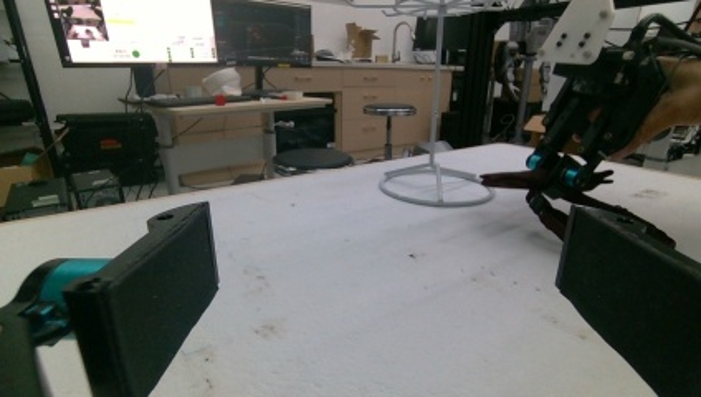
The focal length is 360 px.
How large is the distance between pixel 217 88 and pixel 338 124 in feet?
3.60

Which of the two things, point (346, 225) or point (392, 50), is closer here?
point (346, 225)

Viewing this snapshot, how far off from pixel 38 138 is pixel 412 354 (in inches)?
124.62

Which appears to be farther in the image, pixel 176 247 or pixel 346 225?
pixel 346 225

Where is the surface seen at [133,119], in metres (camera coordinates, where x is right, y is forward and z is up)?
(-1.328, 2.175, 0.482)

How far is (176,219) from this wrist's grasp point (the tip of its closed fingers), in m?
0.06

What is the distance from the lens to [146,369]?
0.06 metres

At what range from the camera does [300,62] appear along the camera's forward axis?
174.7cm

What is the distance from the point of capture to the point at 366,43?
2860mm

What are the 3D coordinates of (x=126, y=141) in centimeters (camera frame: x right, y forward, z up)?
(-139.5, 221.7, 35.7)

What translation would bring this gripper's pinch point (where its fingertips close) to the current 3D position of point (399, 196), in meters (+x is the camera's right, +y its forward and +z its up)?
(0.053, 0.352, 0.011)

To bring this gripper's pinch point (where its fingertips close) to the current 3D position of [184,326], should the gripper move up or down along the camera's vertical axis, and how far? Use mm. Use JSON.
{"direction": "down", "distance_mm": 20}

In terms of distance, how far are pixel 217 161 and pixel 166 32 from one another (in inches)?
23.39

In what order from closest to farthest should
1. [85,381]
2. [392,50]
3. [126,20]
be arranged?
[85,381], [126,20], [392,50]

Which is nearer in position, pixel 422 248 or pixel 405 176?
pixel 422 248

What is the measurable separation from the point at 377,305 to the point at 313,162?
100.3cm

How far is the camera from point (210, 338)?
19.7 cm

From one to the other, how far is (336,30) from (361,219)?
2756 millimetres

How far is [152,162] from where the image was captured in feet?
7.53

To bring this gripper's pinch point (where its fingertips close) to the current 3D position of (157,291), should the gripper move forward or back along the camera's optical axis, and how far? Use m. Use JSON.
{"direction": "back", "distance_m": 0.047}

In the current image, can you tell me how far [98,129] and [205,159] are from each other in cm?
98.7

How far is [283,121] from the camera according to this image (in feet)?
7.47

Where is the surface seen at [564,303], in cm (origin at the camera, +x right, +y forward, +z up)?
(14.3, 23.8, -7.0)

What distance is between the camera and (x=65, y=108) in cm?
240.2

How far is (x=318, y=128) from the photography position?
248.2cm

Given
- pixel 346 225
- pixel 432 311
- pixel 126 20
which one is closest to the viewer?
pixel 432 311

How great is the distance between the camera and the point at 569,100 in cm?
33.7
